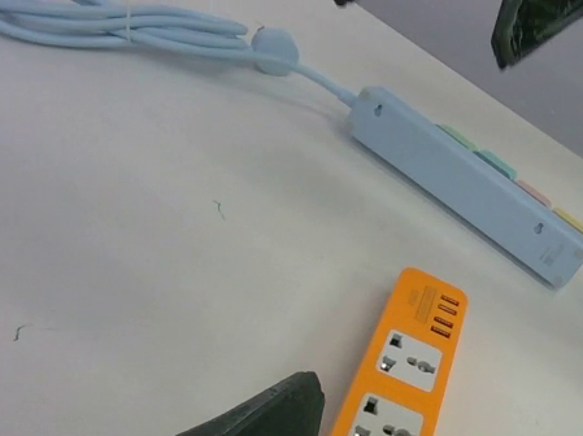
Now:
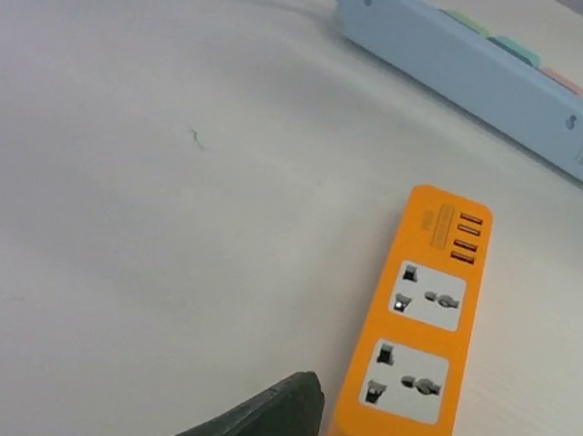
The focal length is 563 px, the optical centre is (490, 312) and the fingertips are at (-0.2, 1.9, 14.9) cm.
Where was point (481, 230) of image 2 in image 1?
[457, 310]
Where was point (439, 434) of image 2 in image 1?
out of view
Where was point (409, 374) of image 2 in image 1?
[389, 424]
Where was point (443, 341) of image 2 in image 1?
[420, 400]
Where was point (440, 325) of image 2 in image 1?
[418, 385]
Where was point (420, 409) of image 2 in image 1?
out of view
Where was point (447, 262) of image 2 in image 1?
[427, 334]
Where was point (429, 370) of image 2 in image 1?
[406, 422]
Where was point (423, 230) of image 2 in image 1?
[409, 305]
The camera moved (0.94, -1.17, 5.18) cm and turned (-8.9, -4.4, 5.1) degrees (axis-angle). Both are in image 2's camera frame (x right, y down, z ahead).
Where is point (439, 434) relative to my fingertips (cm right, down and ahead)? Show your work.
Same point in image 1: out of view, so can't triangulate
Depth: about 22.8 cm
Right of the camera = (x - centre x) * depth / focal length = (439 - 490) * 22.8 / 563 = -2.1 cm
Down from the camera = (y - centre y) * depth / focal length = (434 - 312) * 22.8 / 563 = 4.9 cm
From the fingertips = (right, down, depth) - fingertips = (-2.1, 4.9, 22.8) - (-0.2, 1.9, 14.9) = (-1.9, 3.0, 7.9) cm
Is that point where the fingertips would close? no
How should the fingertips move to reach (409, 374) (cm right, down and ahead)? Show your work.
Same point in image 1: (389, 424)
Lens distortion: small
Corrected for the turn = (389, 424) rotated by (8.9, 4.4, -5.1) degrees = (441, 341)
Shift in y = 341 - 374 = -33 px
Pixels from centre = 341 - 312 = 29 px
Depth = (focal length * move down - pixels from centre * move ahead) / shift = (563 * (-1.17) - 29 * 5.18) / (-33) = (-658.71 - 150.22) / (-33) = -808.93 / (-33) = 24.5 cm
Right of the camera = (x - centre x) * depth / focal length = (409 - 490) * 24.5 / 563 = -3.5 cm
Down from the camera = (y - centre y) * depth / focal length = (374 - 312) * 24.5 / 563 = 2.7 cm
From the fingertips = (right, down, depth) - fingertips = (-3.5, 2.7, 24.5) - (-0.2, 1.9, 14.9) = (-3.3, 0.8, 9.6) cm
Is that point where the fingertips would close? no
